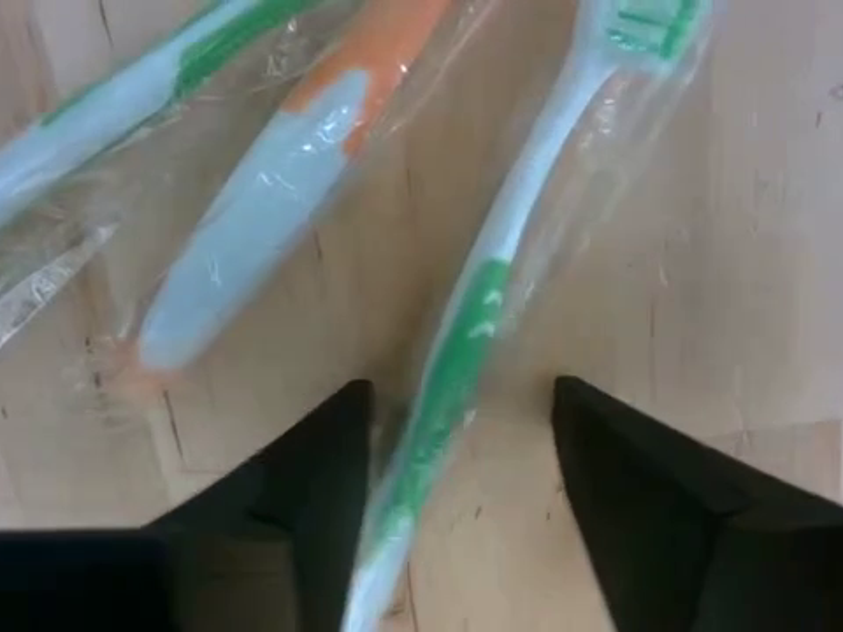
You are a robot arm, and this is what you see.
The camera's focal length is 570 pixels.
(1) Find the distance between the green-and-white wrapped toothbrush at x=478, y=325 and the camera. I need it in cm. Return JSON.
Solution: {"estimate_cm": 8.9}
